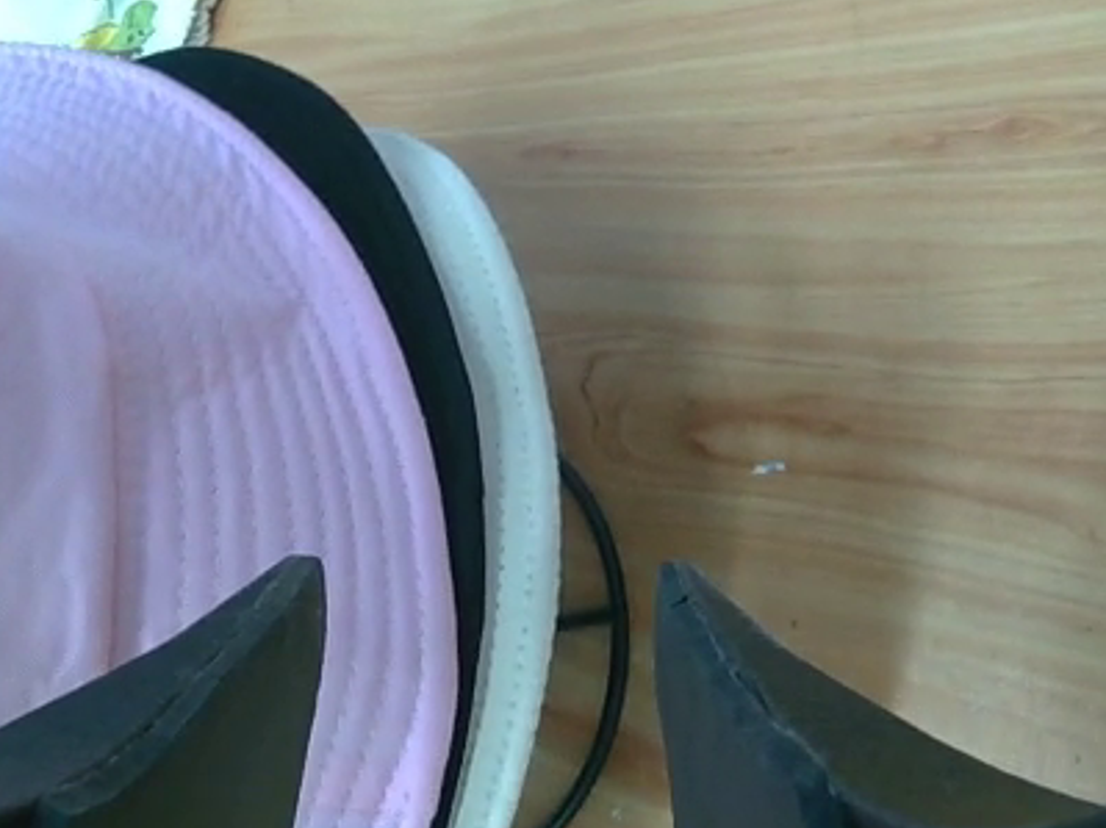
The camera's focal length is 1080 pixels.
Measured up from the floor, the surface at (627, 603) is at zero millimetres.
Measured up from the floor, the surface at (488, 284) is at ninety-five millimetres.
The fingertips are one hundred thirty-nine millimetres off the floor.
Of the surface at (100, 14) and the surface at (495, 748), the surface at (100, 14) is lower.
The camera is two hundred forty-seven millimetres above the floor.
